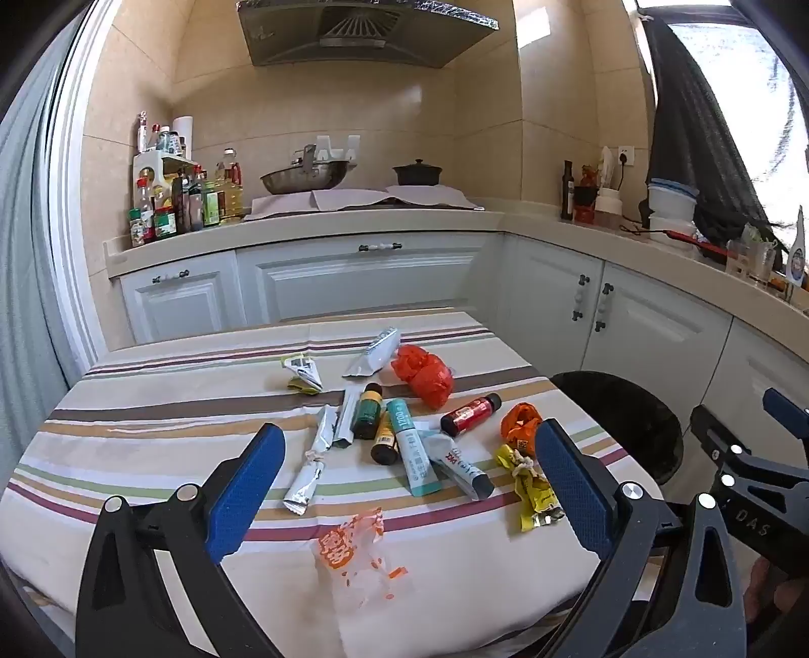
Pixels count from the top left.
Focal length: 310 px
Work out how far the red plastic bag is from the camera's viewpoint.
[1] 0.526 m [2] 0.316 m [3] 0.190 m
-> [2]
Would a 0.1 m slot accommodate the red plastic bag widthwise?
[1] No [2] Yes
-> [2]
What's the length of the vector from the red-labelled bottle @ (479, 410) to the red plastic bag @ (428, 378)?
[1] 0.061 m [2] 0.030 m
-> [1]
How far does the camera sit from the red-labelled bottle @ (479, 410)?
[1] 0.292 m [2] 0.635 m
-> [1]
